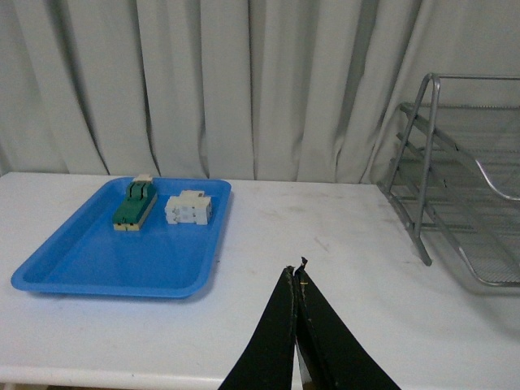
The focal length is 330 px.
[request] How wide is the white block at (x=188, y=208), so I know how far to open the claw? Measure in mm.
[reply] 82
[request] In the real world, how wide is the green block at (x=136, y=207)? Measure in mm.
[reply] 54
